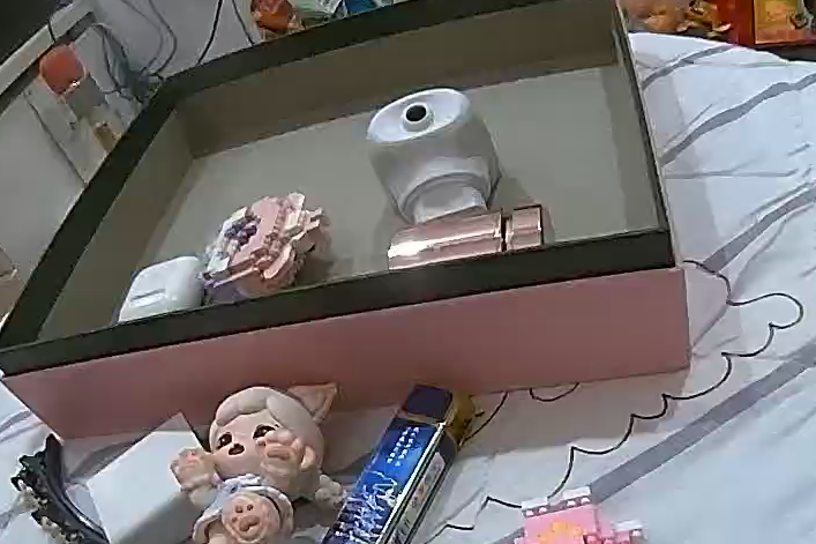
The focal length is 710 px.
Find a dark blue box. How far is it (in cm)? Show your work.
Location: (391, 499)
Endpoints: (356, 480), (424, 516)
Apparent size = √((424 - 356)² + (516 - 480)²) = 77 px
Physical size ≈ 2.4 cm
Depth = focal length × physical size / apparent size = 710 × 2.4 / 77 = 22.1 cm
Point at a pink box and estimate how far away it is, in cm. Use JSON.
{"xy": [386, 343], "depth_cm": 23.0}
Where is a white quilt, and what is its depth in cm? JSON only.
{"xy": [790, 401], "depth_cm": 21.0}
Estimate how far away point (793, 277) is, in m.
0.24
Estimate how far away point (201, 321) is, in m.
0.23
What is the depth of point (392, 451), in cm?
22.5
